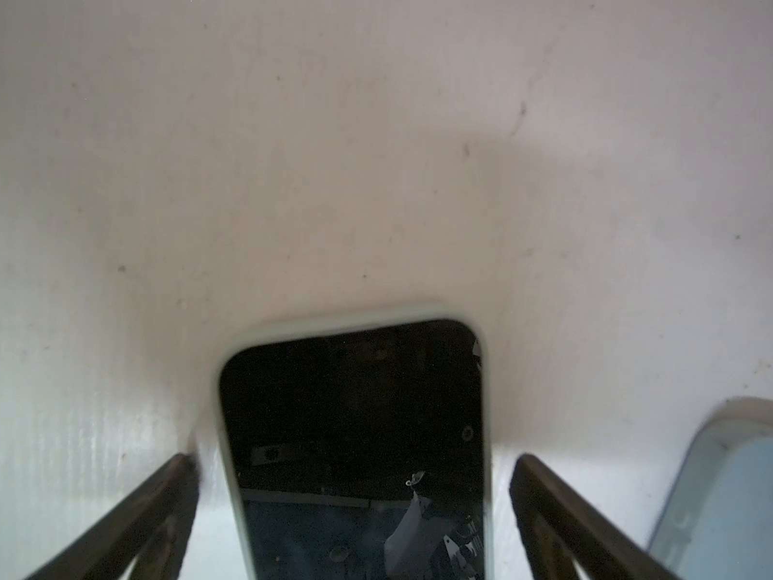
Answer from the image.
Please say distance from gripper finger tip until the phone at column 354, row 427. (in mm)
14 mm
